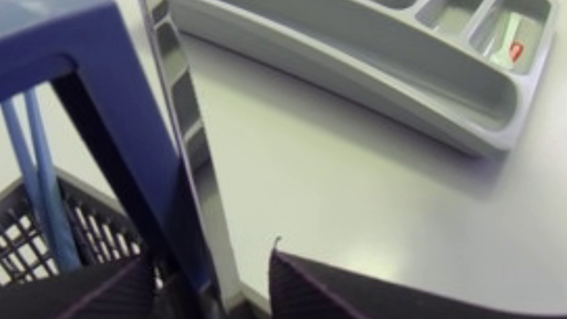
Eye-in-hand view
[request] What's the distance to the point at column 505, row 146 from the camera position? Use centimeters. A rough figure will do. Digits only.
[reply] 29
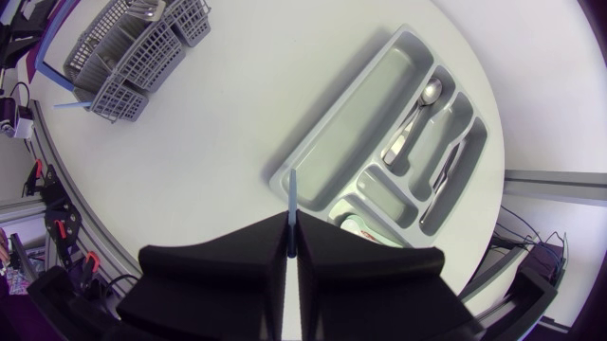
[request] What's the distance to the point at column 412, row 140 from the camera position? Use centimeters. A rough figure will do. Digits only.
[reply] 33
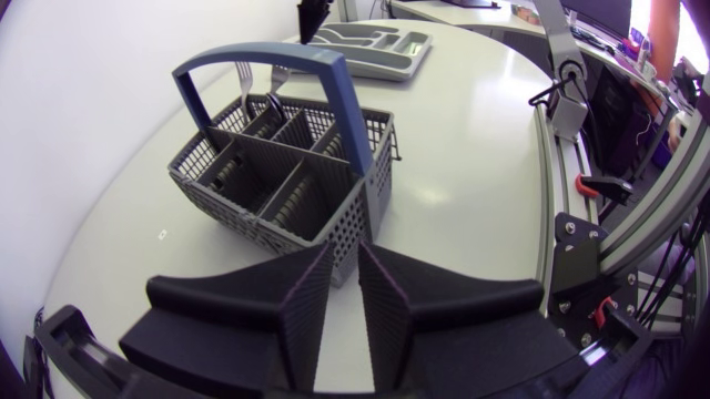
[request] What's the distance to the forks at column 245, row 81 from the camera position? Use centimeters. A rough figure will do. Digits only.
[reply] 30
